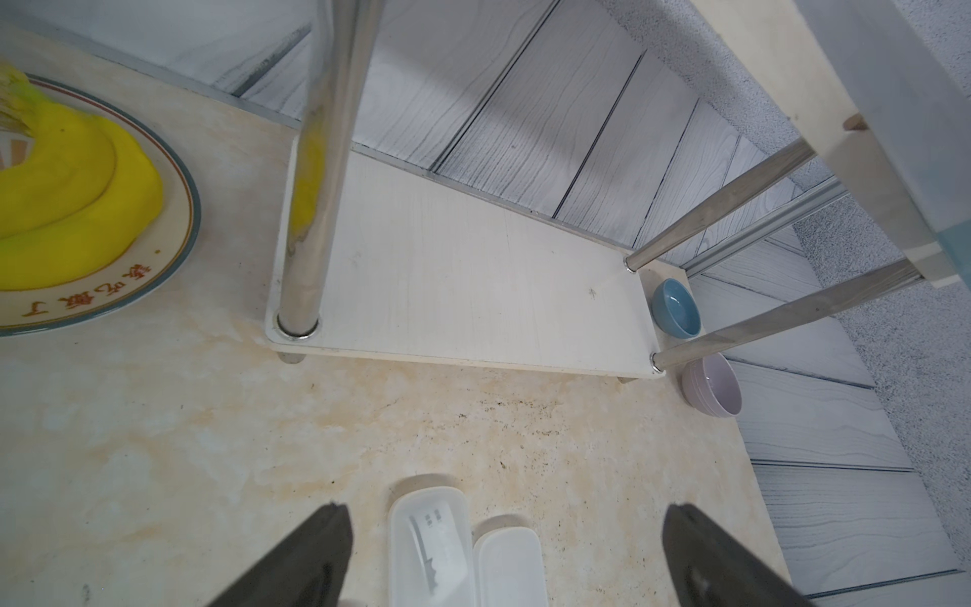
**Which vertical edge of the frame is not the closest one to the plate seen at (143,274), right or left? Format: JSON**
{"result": "right"}

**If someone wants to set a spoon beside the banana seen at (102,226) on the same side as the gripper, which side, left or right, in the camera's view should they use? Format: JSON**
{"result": "right"}

